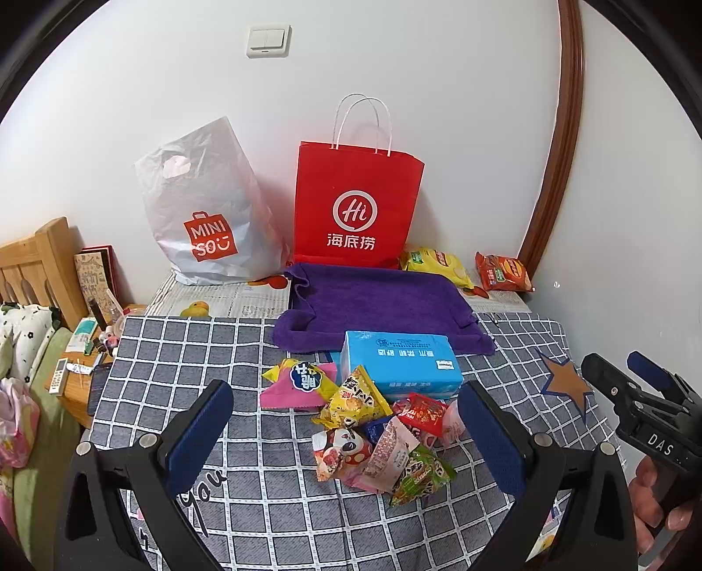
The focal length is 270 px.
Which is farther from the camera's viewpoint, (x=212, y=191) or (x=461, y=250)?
(x=461, y=250)

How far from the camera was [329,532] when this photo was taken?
0.662ft

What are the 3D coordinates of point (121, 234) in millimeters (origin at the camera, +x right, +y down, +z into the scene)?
(-634, -201, 546)

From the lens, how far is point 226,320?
41.2 centimetres

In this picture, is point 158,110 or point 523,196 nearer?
point 158,110

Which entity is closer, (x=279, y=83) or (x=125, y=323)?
(x=125, y=323)

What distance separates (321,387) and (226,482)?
160mm

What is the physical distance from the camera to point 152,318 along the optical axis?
0.370m

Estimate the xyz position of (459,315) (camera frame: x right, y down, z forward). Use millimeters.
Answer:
(218, 20, 487)

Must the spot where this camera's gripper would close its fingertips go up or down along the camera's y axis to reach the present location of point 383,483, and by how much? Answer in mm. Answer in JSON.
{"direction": "down", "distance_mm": 146}

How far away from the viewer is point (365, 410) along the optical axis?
27.4cm

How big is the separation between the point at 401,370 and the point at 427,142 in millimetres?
516

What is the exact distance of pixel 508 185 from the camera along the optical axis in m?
0.599

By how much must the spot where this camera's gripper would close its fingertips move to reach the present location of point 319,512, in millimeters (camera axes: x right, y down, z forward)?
(-27, 180, 88)

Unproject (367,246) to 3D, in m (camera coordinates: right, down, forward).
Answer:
(0.044, -0.120, 0.537)

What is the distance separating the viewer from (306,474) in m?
0.252

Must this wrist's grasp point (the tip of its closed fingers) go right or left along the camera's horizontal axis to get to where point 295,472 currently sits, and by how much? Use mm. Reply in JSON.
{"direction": "left", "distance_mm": 55}

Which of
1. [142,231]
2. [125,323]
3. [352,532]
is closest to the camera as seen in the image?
[352,532]

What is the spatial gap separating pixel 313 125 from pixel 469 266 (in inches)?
22.58

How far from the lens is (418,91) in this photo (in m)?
0.446

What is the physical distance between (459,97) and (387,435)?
0.691m

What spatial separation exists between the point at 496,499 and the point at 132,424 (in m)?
0.474

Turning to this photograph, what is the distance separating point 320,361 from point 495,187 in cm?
63.4

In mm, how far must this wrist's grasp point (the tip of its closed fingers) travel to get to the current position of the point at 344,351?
241

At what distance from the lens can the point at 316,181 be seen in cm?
44.6

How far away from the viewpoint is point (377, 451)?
240 mm

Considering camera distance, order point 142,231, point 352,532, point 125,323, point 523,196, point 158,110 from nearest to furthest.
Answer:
point 352,532 → point 125,323 → point 158,110 → point 142,231 → point 523,196
